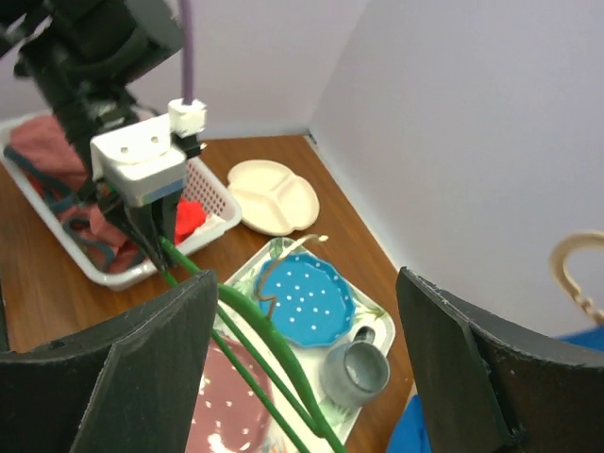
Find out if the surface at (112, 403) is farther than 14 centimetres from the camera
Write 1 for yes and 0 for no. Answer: 0
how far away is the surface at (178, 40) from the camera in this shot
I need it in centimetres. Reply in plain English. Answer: The surface at (178, 40) is at a depth of 27.0 centimetres.
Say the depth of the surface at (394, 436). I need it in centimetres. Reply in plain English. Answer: From the lens, the surface at (394, 436) is about 55.6 centimetres away.
